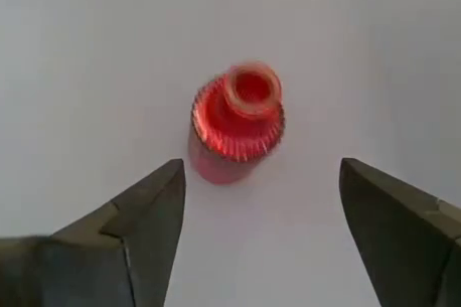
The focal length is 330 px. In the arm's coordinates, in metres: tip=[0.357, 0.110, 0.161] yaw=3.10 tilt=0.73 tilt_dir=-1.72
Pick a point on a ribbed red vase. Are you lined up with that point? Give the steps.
Ribbed red vase: pixel (238, 111)
Spot straight below the gripper: (223, 220)
Error right in the picture ≈ 0.000 m
Error up in the picture ≈ 0.049 m
Picture right, in the arm's axes = (cos(yaw), sin(yaw)) = (cos(3.10), sin(3.10)) = (-0.999, 0.042)
Picture up, in the arm's axes = (-sin(yaw), cos(yaw)) = (-0.042, -0.999)
Move = error right * picture right + error up * picture up = 0.000 * (-0.999, 0.042) + 0.049 * (-0.042, -0.999) = (-0.002, -0.049) m
New position = tip + move = (0.357, 0.110) + (-0.002, -0.049) = (0.355, 0.061) m
Distance to move = sqrt((-0.002)^2 + (-0.049)^2) = 0.049 m
Lined up (within 0.02 m)? 0.049 >= 0.02, so no
